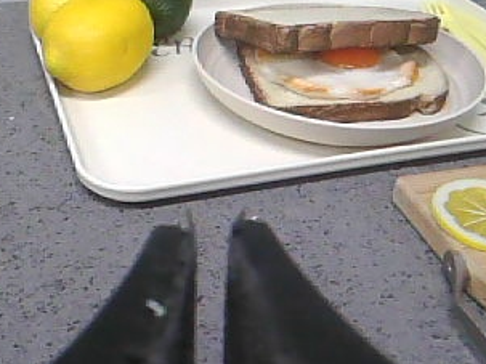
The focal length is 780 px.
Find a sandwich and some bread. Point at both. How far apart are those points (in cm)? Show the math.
Sandwich: at (315, 61), depth ~ 51.7 cm
Bread: at (294, 26), depth ~ 48.0 cm
Difference in the image plane ~ 2.7 cm
Depth difference = 51.7 - 48.0 = 3.7 cm
Distance = sqrt(difference in the image plane**2 + depth difference**2) = sqrt(2.7**2 + 3.7**2) = 4.6 cm
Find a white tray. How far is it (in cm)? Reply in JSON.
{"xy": [151, 138], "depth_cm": 47.8}
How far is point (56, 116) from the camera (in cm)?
50.2
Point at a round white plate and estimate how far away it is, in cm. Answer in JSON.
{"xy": [215, 58], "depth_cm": 57.0}
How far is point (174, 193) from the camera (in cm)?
41.9
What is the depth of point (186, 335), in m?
0.097
